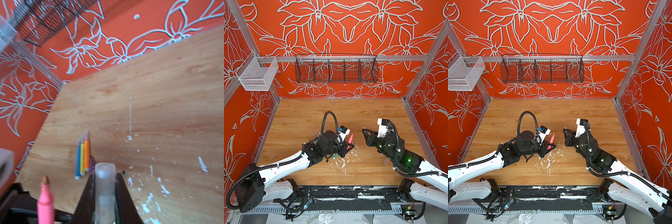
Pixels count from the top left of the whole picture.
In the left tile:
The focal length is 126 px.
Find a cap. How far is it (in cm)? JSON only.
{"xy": [105, 174], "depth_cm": 8.5}
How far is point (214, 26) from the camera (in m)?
0.427
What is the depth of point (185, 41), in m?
0.454
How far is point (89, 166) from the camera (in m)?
0.389
